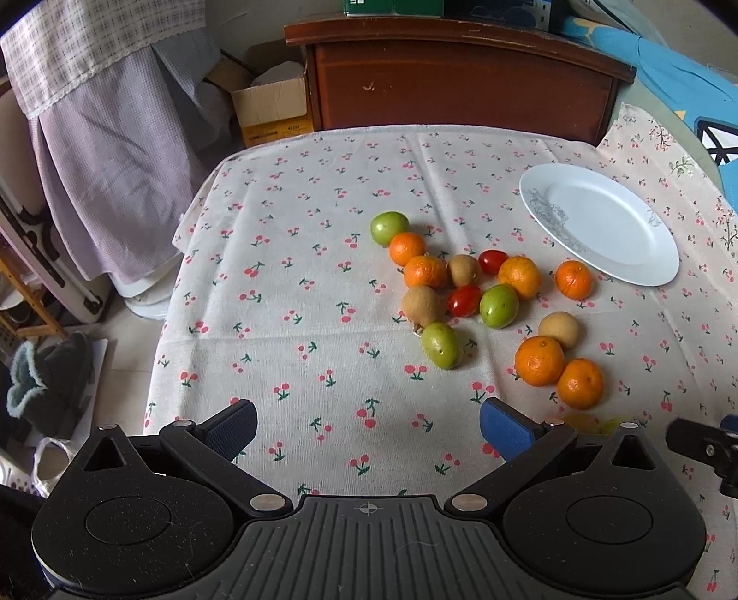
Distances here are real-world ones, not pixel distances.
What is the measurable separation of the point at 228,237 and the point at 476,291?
0.740ft

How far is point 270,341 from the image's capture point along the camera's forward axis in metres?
0.230

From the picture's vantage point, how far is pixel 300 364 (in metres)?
0.220

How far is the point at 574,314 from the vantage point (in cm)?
23.8

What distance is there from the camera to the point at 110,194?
0.419 meters

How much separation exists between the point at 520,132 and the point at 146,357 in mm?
793

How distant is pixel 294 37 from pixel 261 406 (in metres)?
0.390

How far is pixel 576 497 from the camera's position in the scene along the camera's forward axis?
5.5cm

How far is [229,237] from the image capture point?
29.9 cm

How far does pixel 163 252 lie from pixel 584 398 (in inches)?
25.14

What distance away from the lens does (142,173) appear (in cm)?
43.2

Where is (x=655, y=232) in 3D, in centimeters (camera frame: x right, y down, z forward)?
(33.1, -9.9, 28.9)

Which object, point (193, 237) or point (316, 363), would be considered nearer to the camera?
point (316, 363)

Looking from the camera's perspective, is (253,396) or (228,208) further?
(228,208)

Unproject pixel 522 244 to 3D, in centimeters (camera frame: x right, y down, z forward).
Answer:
(13.7, -6.7, 28.6)

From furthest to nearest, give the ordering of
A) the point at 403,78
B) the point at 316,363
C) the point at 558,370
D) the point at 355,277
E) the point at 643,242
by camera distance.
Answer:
the point at 403,78 > the point at 643,242 > the point at 355,277 > the point at 316,363 > the point at 558,370

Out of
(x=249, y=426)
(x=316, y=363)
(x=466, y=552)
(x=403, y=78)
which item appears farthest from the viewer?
(x=403, y=78)

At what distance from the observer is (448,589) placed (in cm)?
3.9

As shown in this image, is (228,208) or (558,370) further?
(228,208)

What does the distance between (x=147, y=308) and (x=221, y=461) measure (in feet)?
2.389

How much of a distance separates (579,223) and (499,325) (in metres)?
0.185

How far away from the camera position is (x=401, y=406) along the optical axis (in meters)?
0.201

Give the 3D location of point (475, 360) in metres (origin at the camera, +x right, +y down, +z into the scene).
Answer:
(0.069, 0.027, 0.218)
